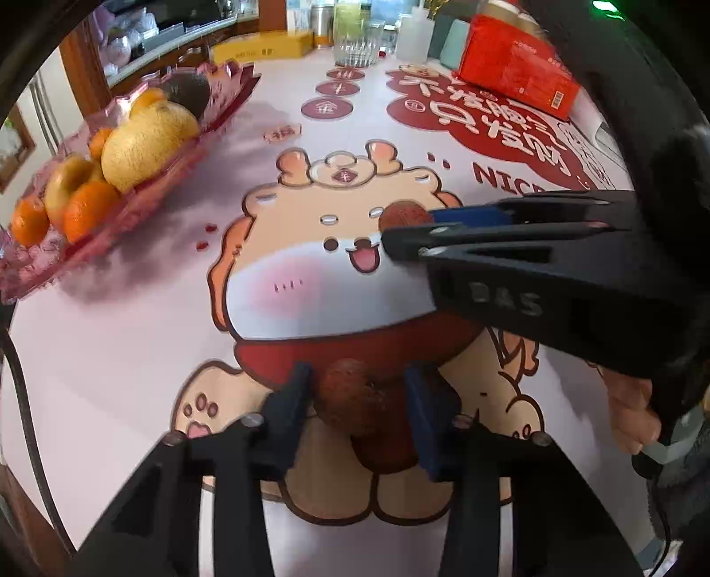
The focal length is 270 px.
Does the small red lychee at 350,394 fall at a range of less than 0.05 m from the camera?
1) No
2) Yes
1
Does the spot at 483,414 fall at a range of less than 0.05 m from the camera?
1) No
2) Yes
1
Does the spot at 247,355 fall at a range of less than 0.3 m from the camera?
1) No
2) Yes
2
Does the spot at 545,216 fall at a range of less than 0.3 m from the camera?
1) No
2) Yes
2
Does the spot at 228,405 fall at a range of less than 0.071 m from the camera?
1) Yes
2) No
2
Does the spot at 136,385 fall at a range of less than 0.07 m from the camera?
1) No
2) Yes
1
